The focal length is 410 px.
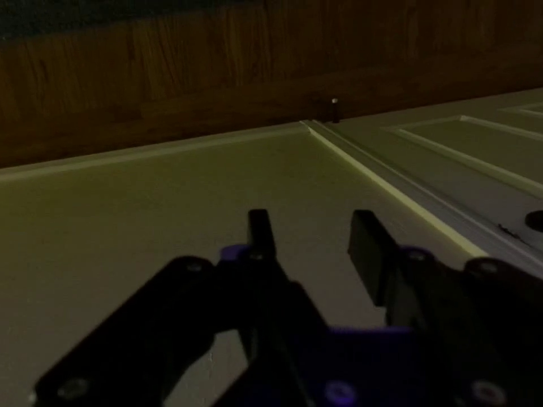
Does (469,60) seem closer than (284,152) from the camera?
No

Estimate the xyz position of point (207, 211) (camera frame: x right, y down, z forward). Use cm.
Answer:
(-11.6, 1.5, 74.7)

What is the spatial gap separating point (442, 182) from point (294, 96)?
2.188 ft

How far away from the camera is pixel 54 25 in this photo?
1127 mm

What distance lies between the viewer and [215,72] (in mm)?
1240

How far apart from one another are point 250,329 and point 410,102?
53.61 inches

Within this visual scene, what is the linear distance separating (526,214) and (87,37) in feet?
3.760

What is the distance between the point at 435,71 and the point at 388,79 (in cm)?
14.7

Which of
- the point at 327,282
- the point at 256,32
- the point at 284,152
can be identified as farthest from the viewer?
the point at 256,32

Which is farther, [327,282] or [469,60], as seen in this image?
[469,60]

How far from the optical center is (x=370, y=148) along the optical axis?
38.52 inches

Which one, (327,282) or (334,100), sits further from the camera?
(334,100)

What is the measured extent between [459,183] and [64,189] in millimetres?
862

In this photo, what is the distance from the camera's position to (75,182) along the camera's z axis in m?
1.035

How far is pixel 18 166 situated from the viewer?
120.4 cm

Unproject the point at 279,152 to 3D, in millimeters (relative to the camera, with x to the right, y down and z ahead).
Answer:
(18, -130, 1061)

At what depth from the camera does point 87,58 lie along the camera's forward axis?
1.170 meters

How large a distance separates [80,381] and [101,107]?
50.55 inches

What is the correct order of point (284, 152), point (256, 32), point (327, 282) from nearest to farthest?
point (327, 282), point (284, 152), point (256, 32)

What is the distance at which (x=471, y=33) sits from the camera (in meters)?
1.302

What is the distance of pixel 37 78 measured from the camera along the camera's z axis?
116.7 cm

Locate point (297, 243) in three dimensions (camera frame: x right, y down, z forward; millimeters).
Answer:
(36, 58, 600)

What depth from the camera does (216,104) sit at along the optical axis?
127.2 centimetres
